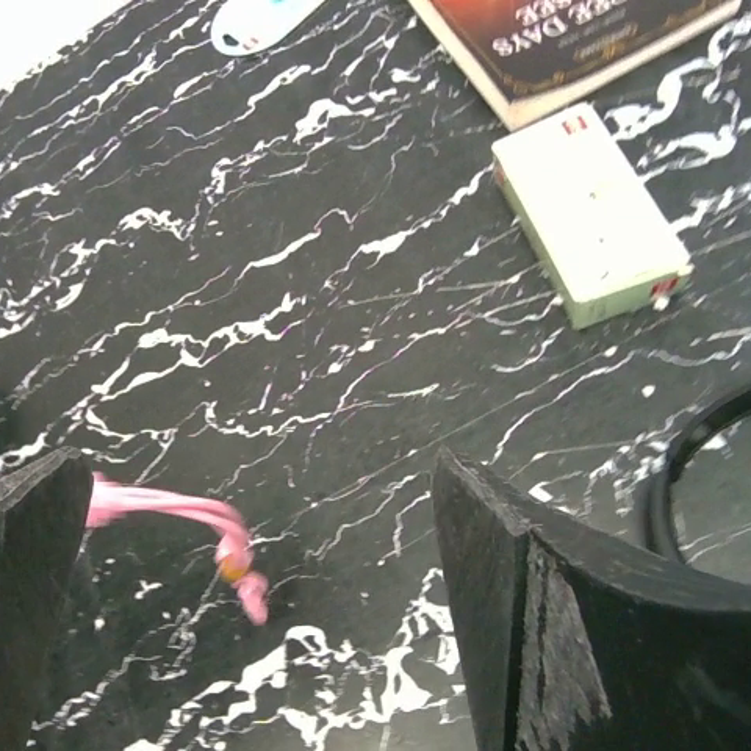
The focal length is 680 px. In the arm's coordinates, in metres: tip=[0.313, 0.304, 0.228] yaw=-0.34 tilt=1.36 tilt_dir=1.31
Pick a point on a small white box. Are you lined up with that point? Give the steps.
Small white box: pixel (606, 243)
Going straight down, the gripper lands at: (429, 604)
Offset right in the picture: about 0.110 m
Offset up in the picture: about 0.157 m
Picture right, in the arm's axes = (cos(yaw), sin(yaw)) = (cos(-0.34), sin(-0.34)) = (0.943, -0.333)
Picture up, in the arm's axes = (-sin(yaw), cos(yaw)) = (0.333, 0.943)
Move = offset right * picture right + offset up * picture up = 0.110 * (0.943, -0.333) + 0.157 * (0.333, 0.943) = (0.156, 0.111) m
Goal = tip + move = (0.313, 0.304) + (0.156, 0.111) = (0.469, 0.415) m
Length of the move = sqrt(0.156^2 + 0.111^2) = 0.191 m
Lined up (within 0.02 m)? 0.191 >= 0.02, so no
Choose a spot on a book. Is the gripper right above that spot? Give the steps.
Book: pixel (537, 50)
Going straight down, the gripper lands at: (429, 604)
Offset right in the picture: about 0.104 m
Offset up in the picture: about 0.317 m
Picture right, in the arm's axes = (cos(yaw), sin(yaw)) = (cos(-0.34), sin(-0.34)) = (0.943, -0.333)
Picture up, in the arm's axes = (-sin(yaw), cos(yaw)) = (0.333, 0.943)
Move = offset right * picture right + offset up * picture up = 0.104 * (0.943, -0.333) + 0.317 * (0.333, 0.943) = (0.204, 0.264) m
Goal = tip + move = (0.313, 0.304) + (0.204, 0.264) = (0.517, 0.568) m
Length of the move = sqrt(0.204^2 + 0.264^2) = 0.334 m
Lined up (within 0.02 m)? 0.334 >= 0.02, so no
